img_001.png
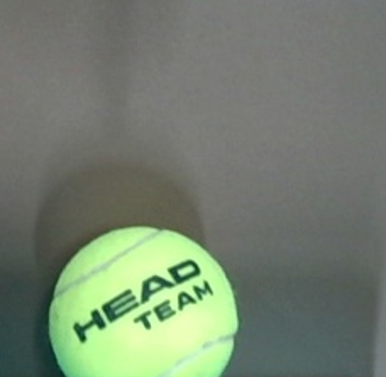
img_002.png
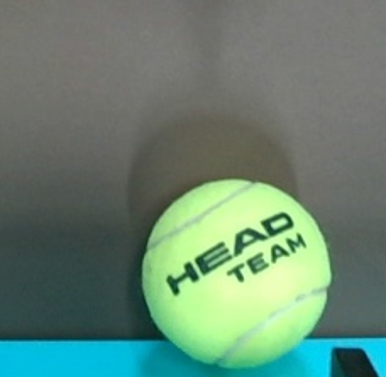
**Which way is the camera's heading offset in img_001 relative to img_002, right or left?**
right

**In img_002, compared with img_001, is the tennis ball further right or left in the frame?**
right

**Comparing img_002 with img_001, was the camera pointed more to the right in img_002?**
no

